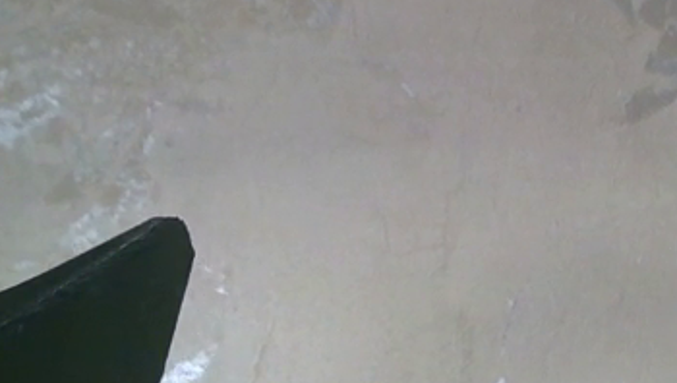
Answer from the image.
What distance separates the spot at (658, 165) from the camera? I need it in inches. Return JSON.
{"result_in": 15.2}
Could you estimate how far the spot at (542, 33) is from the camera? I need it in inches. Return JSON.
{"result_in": 15.6}
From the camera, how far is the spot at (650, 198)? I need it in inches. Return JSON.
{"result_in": 15.1}
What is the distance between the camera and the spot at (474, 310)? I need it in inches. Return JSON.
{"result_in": 15.0}
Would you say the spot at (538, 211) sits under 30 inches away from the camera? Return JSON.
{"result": true}
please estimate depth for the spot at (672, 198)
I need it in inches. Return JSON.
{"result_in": 15.1}
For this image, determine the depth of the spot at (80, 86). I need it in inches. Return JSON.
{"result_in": 15.8}
